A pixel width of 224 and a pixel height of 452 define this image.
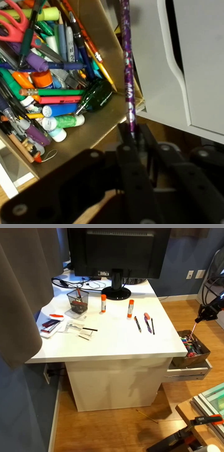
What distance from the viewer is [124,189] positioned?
0.088 m

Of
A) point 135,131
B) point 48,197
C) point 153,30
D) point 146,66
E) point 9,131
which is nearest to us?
point 48,197

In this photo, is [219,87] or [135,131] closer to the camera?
[135,131]

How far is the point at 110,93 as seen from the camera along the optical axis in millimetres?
397

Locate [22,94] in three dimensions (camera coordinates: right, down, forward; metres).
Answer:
(-0.113, -0.022, 0.281)

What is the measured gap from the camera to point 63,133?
0.364 metres

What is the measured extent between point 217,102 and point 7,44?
30.4 centimetres

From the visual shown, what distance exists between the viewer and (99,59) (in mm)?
367

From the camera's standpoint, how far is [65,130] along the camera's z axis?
1.265ft

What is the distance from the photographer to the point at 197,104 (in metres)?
0.382

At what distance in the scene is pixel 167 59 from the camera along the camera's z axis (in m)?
0.376

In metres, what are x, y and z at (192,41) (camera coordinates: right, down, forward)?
(0.111, -0.099, 0.330)

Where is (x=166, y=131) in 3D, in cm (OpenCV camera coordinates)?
(30.2, 11.0, 130.2)

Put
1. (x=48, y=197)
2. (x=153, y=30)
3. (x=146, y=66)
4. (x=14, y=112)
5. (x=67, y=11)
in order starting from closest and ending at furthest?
(x=48, y=197)
(x=14, y=112)
(x=67, y=11)
(x=153, y=30)
(x=146, y=66)

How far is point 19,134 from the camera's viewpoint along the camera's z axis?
308 millimetres

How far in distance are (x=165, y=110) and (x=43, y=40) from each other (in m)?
0.256

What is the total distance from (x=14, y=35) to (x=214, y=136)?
0.337 meters

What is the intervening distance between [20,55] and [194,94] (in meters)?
0.267

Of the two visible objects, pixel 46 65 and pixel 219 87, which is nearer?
pixel 46 65

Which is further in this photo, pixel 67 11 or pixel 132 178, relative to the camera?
pixel 67 11

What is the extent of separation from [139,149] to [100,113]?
0.247 metres

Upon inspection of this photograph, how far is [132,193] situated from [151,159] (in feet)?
0.170

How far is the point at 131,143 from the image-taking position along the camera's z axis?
13.4 centimetres
